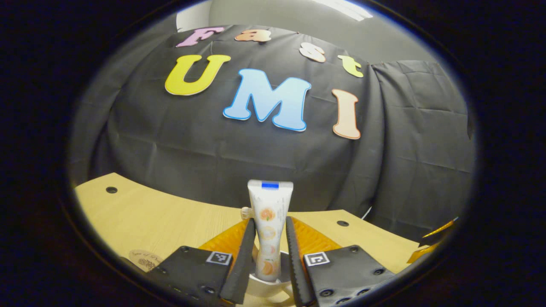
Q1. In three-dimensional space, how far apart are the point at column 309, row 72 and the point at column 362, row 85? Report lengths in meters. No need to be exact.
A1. About 0.50 meters apart.

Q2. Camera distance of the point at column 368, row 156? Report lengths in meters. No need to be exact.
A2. It's about 0.76 meters away.

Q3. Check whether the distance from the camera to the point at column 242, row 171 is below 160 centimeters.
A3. yep

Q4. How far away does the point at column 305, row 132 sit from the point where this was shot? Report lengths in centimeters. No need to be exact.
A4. About 72 centimeters from the camera.

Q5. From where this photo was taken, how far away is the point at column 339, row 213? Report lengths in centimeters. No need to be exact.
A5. That's 65 centimeters.

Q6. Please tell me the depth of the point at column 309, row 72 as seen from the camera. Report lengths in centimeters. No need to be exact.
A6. 73 centimeters.

